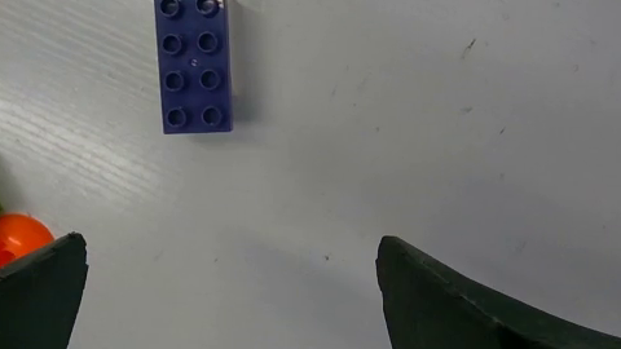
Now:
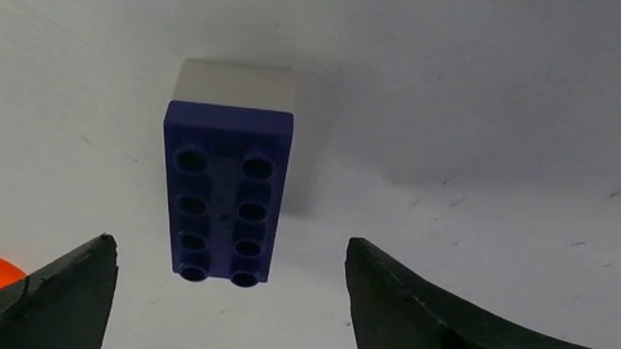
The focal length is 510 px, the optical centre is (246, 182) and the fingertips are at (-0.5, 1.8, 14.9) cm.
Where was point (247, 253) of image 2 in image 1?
[210, 85]
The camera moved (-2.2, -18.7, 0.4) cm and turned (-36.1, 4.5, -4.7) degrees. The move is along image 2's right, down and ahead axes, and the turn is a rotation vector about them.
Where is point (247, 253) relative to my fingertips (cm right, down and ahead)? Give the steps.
Match in image 1: (210, 85)
Lens distortion: small
With the camera's turn undone = (210, 85) rotated by (36.1, -4.5, 4.7) degrees = (172, -373)
Shift in y = -373 - 253 = -626 px
Pixels from centre = -373 - 182 = -555 px
Depth = (focal length * move down - pixels from centre * move ahead) / shift = (510 * (-18.7) - (-555) * 0.4) / (-626) = (-9537 - (-222)) / (-626) = -9315 / (-626) = 14.9 cm
Right of the camera = (x - centre x) * depth / focal length = (247 - 246) * 14.9 / 510 = 0.0 cm
Down from the camera = (y - centre y) * depth / focal length = (253 - 182) * 14.9 / 510 = 2.1 cm
Offset = (right, down, depth) - fingertips = (0.0, 2.1, 14.9) - (-0.5, 1.8, 14.9) = (0.5, 0.3, 0.0) cm
Between the fingers? yes
